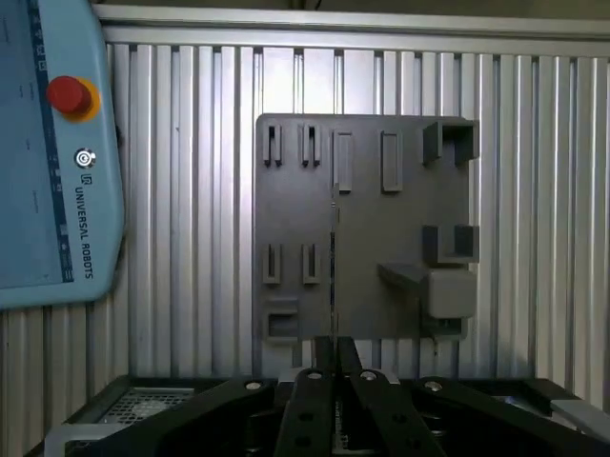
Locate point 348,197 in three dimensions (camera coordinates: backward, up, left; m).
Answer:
(-0.359, 0.034, -0.042)

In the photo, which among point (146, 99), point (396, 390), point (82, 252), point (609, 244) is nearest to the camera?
point (396, 390)

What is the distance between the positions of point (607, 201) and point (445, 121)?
8.16 inches

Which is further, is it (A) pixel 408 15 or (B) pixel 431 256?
(A) pixel 408 15

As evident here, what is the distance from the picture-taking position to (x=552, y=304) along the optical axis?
37.9 centimetres

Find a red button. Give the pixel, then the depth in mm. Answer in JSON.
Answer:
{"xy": [69, 96], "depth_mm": 297}

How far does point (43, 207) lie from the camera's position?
0.32 metres

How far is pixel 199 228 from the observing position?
36.1cm

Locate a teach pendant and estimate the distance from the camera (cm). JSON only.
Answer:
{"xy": [37, 191], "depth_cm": 32.1}

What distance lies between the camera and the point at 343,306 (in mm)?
363

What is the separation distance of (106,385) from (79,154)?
0.22 metres

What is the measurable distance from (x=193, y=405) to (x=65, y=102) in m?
0.30

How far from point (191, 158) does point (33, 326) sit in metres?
0.22

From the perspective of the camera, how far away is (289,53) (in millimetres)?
365

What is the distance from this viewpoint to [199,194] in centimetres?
36.1

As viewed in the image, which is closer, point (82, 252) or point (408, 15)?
point (82, 252)

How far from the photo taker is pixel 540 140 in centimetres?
37.8

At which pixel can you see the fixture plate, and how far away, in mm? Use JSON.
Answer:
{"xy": [380, 287], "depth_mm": 363}

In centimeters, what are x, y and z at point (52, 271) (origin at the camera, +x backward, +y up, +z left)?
(-32.3, -3.4, 21.9)

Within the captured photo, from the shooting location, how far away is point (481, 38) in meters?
0.38
